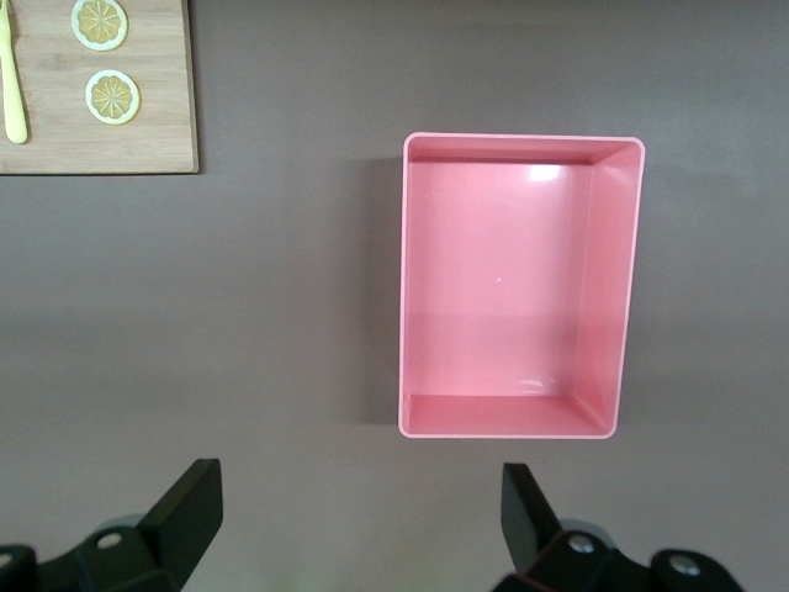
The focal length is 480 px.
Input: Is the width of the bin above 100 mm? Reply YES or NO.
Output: YES
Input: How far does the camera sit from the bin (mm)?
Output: About 521 mm
